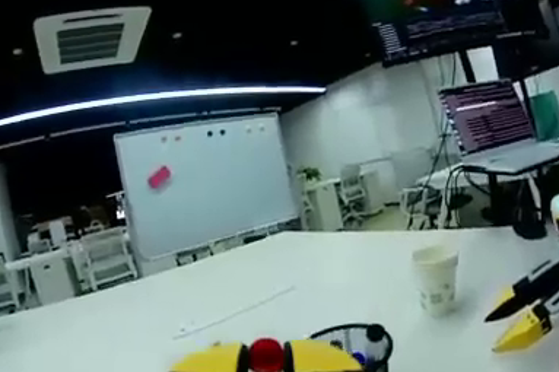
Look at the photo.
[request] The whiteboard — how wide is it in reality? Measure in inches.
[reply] 23.1 in
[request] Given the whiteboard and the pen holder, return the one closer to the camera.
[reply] the pen holder
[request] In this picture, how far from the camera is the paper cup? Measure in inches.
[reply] 14.2 in
